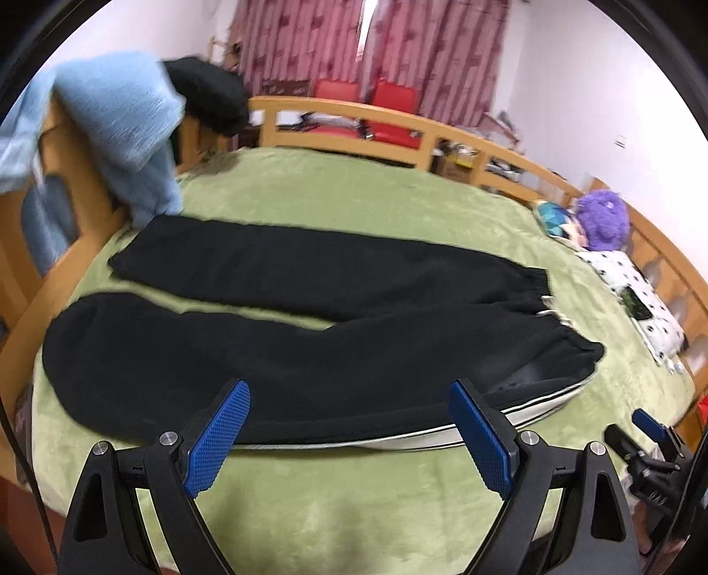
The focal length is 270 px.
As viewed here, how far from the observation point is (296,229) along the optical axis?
53.5cm

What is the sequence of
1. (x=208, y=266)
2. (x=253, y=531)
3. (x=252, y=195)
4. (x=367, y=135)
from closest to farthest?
(x=253, y=531)
(x=208, y=266)
(x=252, y=195)
(x=367, y=135)

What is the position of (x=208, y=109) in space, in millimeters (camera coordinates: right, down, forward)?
(-406, -569, 548)

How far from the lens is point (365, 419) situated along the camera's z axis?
0.237m

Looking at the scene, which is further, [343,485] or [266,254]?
[266,254]

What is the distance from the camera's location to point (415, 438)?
0.798 ft

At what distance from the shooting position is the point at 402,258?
51.8 cm

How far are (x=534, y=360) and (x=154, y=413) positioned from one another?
21.09 inches

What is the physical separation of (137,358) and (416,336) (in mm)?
360

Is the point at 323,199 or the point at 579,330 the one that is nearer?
the point at 579,330

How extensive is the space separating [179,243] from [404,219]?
1.793 feet

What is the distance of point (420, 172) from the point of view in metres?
1.018

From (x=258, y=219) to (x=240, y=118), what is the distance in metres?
0.407

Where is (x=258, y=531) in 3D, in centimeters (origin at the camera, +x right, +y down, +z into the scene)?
(-8.3, 20.5, 17.3)

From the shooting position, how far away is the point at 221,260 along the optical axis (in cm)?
42.4

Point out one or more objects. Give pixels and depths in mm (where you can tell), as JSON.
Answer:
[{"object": "light blue fleece blanket", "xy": [120, 128]}, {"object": "green bed cover", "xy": [336, 208], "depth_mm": 663}, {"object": "spotted pillow", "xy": [637, 305]}, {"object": "wooden bed rail", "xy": [84, 248]}, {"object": "black garment", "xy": [208, 100], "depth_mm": 515}]

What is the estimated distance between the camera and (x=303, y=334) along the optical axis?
32.4cm

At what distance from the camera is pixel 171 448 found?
6.3 cm
